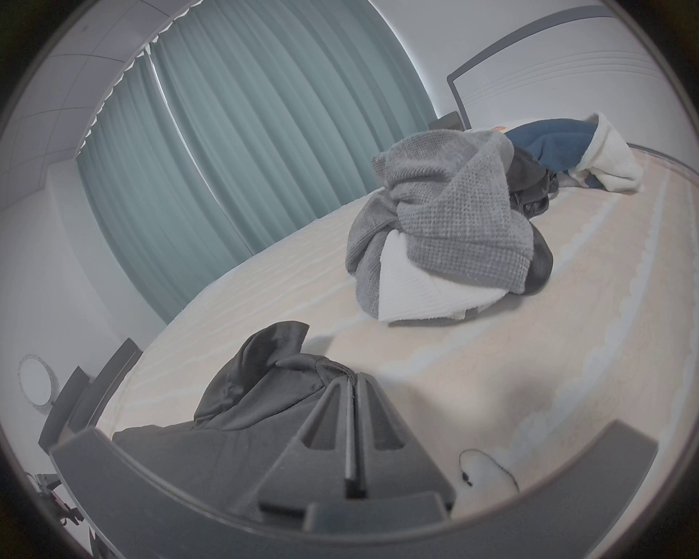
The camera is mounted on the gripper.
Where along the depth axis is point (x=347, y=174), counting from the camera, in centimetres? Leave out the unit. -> 121.4
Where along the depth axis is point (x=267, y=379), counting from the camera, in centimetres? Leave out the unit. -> 14.4
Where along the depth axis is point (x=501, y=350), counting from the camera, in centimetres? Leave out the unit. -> 9.5
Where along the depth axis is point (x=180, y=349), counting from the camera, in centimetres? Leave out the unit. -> 37.5
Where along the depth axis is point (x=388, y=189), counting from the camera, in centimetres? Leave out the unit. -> 20.0
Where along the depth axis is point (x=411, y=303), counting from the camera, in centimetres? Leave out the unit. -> 13.4
